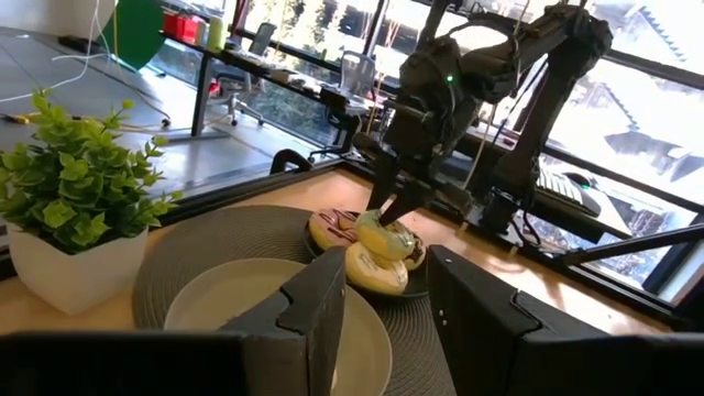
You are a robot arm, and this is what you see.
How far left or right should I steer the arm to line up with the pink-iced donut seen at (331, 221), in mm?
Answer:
left by 43
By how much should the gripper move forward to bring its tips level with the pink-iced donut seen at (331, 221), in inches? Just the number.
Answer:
13.6
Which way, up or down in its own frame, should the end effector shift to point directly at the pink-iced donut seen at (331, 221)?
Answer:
down
